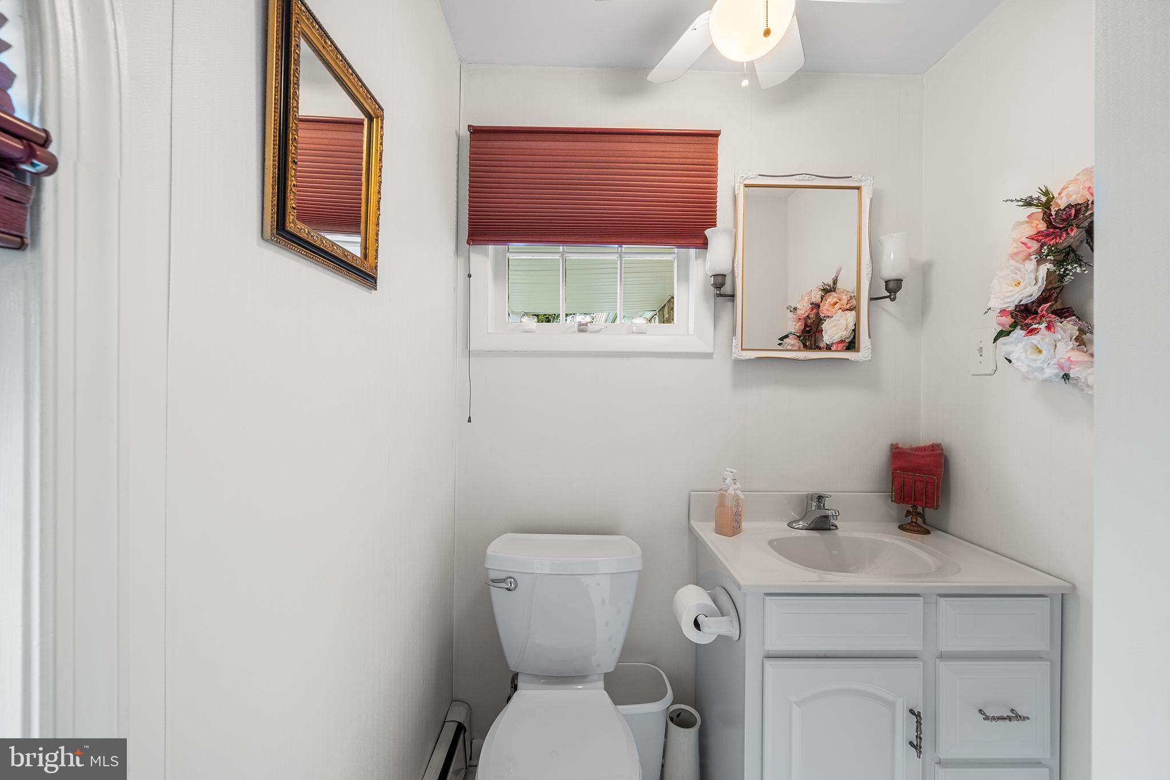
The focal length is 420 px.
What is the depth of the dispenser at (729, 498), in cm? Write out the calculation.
Edge pixels: (730, 468), (727, 536)
True size ≈ 21.6 cm
Size in the image = √((730 - 727)² + (536 - 468)²) = 68 px
Depth = focal length × true size / size in the image = 420 × 21.6 / 68 = 133.4 cm
